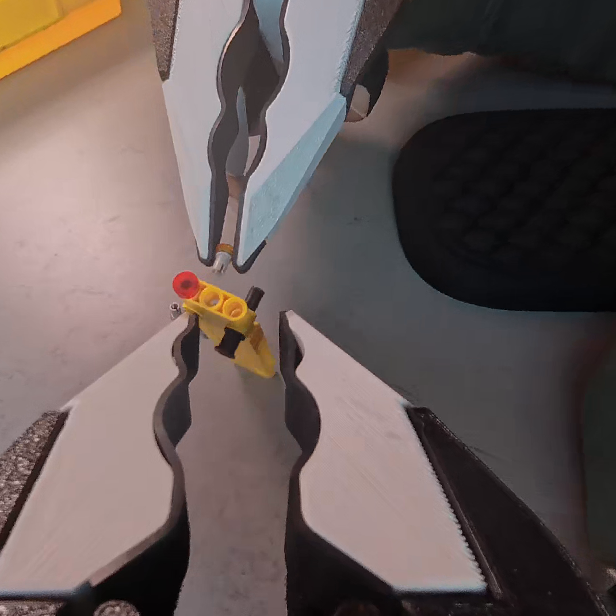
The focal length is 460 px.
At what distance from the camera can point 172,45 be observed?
0.170 meters

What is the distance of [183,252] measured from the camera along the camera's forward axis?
0.253 metres

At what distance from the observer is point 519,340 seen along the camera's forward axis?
0.238 m

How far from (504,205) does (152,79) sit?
24.3 centimetres

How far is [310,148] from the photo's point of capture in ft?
0.536

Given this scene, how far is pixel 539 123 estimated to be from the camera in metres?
0.290

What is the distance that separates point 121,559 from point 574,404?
0.218 meters

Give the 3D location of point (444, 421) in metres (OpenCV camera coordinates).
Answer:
(0.060, 0.052, 0.212)

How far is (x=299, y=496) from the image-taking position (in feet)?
0.242

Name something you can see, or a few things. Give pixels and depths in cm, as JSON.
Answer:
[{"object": "small grey pin", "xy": [221, 264], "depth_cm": 16.5}, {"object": "yellow beam", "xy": [222, 309], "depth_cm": 13.7}]

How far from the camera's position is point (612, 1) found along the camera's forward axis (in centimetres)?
28.1

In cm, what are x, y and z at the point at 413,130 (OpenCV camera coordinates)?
(6.2, -10.6, 31.5)

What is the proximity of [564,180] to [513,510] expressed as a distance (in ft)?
0.770

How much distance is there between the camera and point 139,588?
0.061 metres
